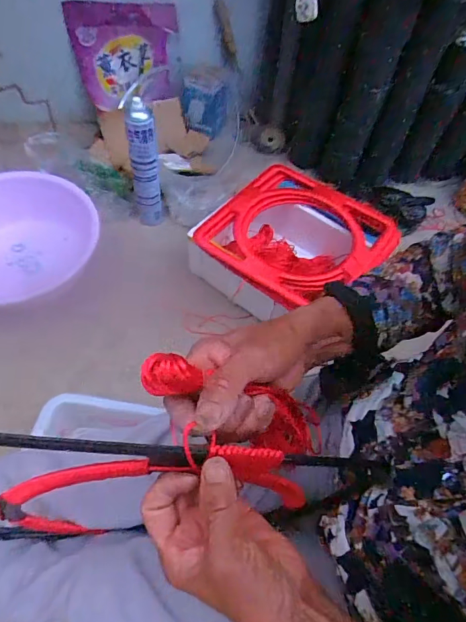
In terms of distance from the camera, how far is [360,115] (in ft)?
3.837

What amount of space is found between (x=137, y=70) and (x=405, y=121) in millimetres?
792

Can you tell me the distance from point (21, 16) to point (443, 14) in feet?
3.480

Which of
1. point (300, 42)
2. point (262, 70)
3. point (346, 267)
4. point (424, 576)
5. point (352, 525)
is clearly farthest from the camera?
point (262, 70)

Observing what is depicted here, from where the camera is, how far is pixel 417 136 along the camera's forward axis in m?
1.162

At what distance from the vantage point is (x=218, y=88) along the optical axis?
1212 millimetres

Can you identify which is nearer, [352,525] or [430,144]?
[352,525]

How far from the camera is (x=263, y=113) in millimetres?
1262

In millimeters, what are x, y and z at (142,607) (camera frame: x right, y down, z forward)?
(-87, 287, 391)

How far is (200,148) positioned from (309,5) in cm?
53.8

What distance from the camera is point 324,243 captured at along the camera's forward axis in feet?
3.488

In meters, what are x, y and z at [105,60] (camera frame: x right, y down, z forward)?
(-0.373, -0.729, 1.176)

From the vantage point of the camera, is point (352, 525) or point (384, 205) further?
point (384, 205)

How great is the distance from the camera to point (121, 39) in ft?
3.745

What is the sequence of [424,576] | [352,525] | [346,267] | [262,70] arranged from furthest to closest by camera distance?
[262,70] > [346,267] > [352,525] > [424,576]

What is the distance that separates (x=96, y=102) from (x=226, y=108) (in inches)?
16.40

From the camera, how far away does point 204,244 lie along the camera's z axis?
0.852 meters

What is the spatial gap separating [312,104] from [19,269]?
946 millimetres

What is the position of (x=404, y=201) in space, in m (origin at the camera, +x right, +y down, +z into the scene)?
(0.489, -0.311, 1.152)

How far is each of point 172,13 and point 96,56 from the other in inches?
10.09

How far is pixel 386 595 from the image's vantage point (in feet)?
1.013

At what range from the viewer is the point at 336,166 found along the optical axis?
4.219ft

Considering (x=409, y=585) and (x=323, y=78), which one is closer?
(x=409, y=585)
